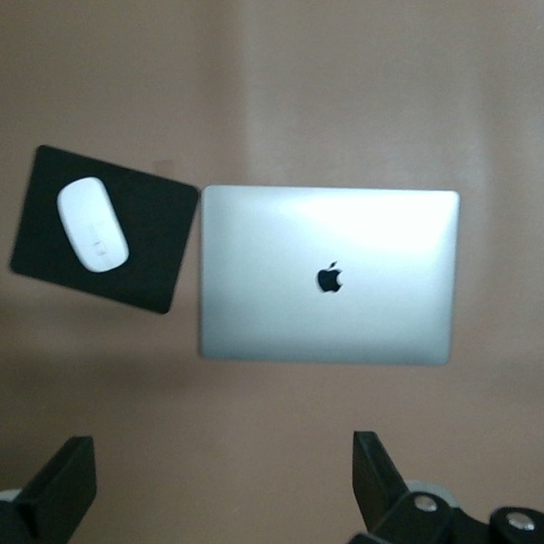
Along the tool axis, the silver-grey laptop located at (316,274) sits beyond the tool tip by 36.7 centimeters.
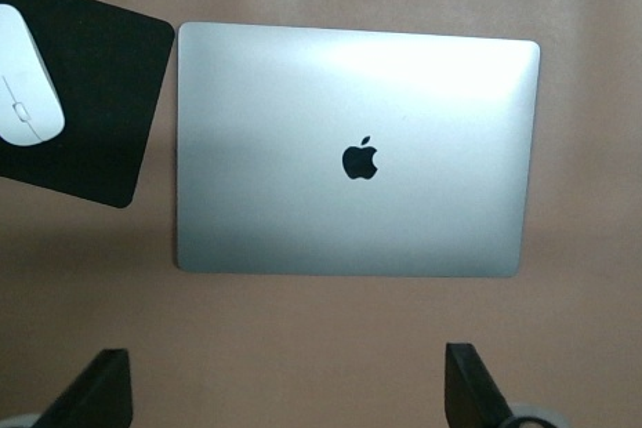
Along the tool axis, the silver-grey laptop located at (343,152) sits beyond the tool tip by 29.5 centimeters.
